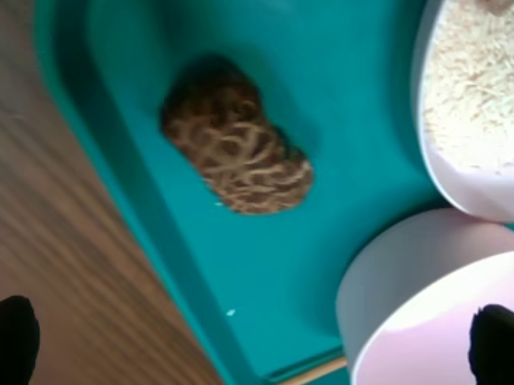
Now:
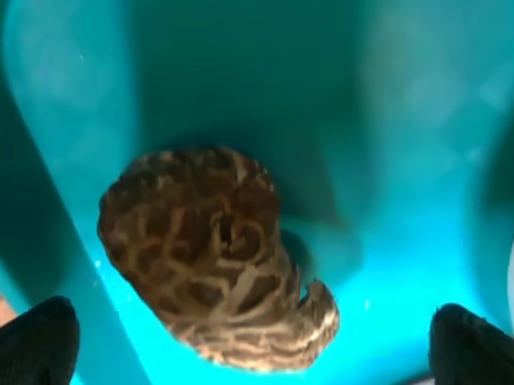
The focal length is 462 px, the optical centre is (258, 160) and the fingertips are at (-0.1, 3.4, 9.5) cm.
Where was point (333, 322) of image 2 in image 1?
[309, 168]
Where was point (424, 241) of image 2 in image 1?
[355, 117]
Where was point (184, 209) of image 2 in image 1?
[209, 98]
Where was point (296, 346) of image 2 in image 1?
[289, 181]
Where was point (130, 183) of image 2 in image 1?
[176, 92]
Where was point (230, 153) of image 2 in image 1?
[225, 67]
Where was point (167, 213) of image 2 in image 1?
[200, 101]
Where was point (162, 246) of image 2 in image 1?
[201, 122]
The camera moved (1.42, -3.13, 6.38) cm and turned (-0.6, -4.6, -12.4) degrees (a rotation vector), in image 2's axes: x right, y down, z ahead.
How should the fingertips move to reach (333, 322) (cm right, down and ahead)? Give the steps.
In image 1: (309, 168)
Lens distortion: small
With the camera's turn undone = (309, 168) rotated by (0.6, 4.6, 12.4) degrees = (344, 178)
Shift in y = 178 − 322 = -144 px
Pixels from centre = 178 − 160 = 18 px
Depth = (focal length × move down − pixels from centre × move ahead) / shift = (462 × (-3.13) − 18 × 6.38) / (-144) = (-1446.06 − 114.84) / (-144) = -1560.9 / (-144) = 10.8 cm
Right of the camera = (x − centre x) × depth / focal length = (333 − 258) × 10.8 / 462 = 1.8 cm
Down from the camera = (y − centre y) × depth / focal length = (322 − 160) × 10.8 / 462 = 3.8 cm
Offset = (right, down, depth) − fingertips = (1.8, 3.8, 10.8) − (-0.1, 3.4, 9.5) = (1.9, 0.4, 1.3) cm
Between the fingers? maybe
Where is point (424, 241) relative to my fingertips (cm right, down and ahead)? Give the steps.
In image 1: (355, 117)
Lens distortion: small
With the camera's turn undone = (355, 117) rotated by (0.6, 4.6, 12.4) degrees = (402, 138)
Shift in y = 138 − 241 = -103 px
Pixels from centre = 138 − 160 = -22 px
Depth = (focal length × move down − pixels from centre × move ahead) / shift = (462 × (-3.13) − (-22) × 6.38) / (-103) = (-1446.06 − (-140.36)) / (-103) = -1305.7 / (-103) = 12.7 cm
Right of the camera = (x − centre x) × depth / focal length = (424 − 258) × 12.7 / 462 = 4.6 cm
Down from the camera = (y − centre y) × depth / focal length = (241 − 160) × 12.7 / 462 = 2.2 cm
Offset = (right, down, depth) − fingertips = (4.6, 2.2, 12.7) − (-0.1, 3.4, 9.5) = (4.7, -1.2, 3.2) cm
Between the fingers? no
